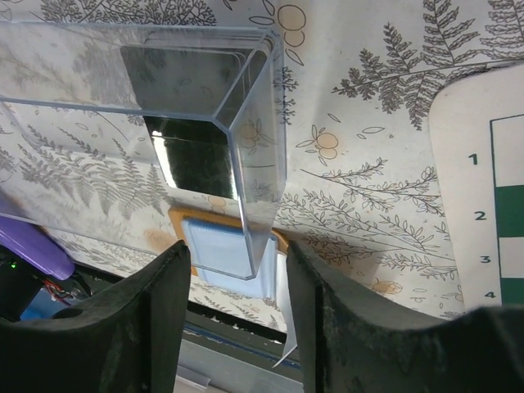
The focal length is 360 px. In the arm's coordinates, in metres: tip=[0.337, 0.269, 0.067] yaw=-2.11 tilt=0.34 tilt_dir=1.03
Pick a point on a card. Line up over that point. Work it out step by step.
Card: at (508, 114)
Going straight down, the gripper lands at: (270, 169)
Gap right in the picture ≈ 0.087 m
Gap up in the picture ≈ 0.046 m
Picture right, in the arm's axes = (cos(yaw), sin(yaw)) = (cos(-2.11), sin(-2.11)) = (-0.513, -0.858)
Picture up, in the arm's axes = (-sin(yaw), cos(yaw)) = (0.858, -0.513)
Move = gap right × picture right + gap up × picture up = 0.087 × (-0.513, -0.858) + 0.046 × (0.858, -0.513) = (-0.005, -0.098) m
Target = tip + move = (0.337, 0.269) + (-0.005, -0.098) = (0.332, 0.171) m
Distance to move = √((-0.005)² + (-0.098)²) = 0.098 m
Lined up to begin with (within 0.02 m)? 0.098 ≥ 0.02, so no
